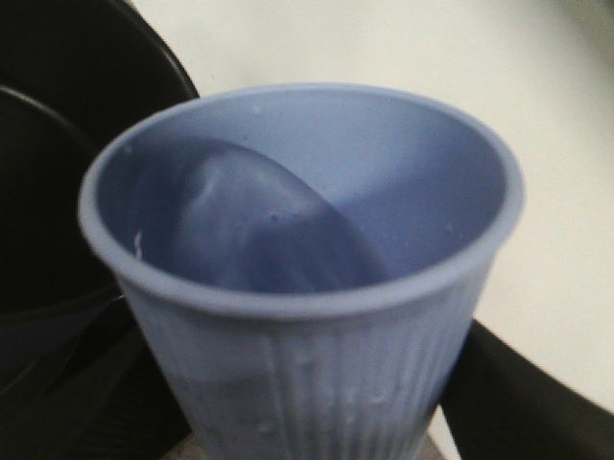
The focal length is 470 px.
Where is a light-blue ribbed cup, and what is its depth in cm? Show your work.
Location: (320, 376)
Endpoints: (114, 272), (486, 272)
Size in the image = 486 − 114 = 372 px
Actual size ≈ 5.6 cm
Depth = focal length × actual size / size in the image = 470 × 5.6 / 372 = 7.1 cm
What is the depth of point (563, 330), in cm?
33.5
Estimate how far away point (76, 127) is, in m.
0.260
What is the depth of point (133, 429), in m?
0.090
